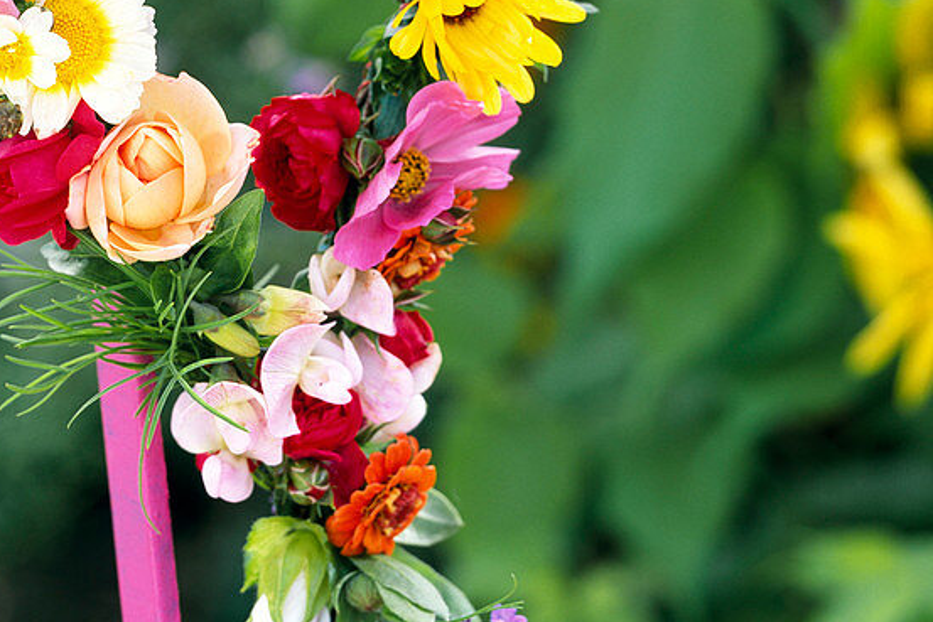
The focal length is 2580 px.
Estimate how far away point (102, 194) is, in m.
0.724
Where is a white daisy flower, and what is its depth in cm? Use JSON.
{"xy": [88, 36], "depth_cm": 73.1}
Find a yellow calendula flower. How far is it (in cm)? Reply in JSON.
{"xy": [485, 19], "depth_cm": 74.7}
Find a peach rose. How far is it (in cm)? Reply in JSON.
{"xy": [161, 174], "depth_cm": 72.8}
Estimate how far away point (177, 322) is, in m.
0.734
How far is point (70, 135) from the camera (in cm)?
73.3
